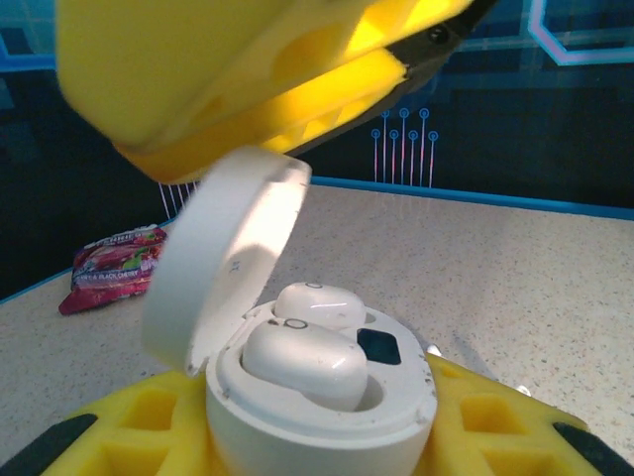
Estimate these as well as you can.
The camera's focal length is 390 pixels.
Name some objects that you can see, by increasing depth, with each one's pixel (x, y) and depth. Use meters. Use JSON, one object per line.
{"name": "white earbud", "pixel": [327, 366], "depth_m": 0.058}
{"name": "white earbud", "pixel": [332, 307], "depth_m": 0.079}
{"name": "red snack bag", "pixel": [120, 266], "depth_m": 0.429}

